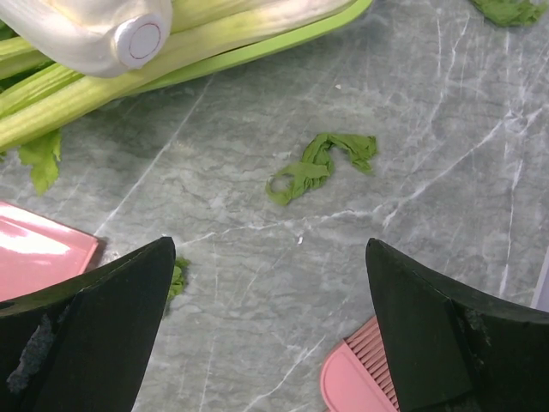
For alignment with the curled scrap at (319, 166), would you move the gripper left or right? Looks like right.
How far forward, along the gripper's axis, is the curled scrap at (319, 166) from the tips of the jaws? Still 145 mm.
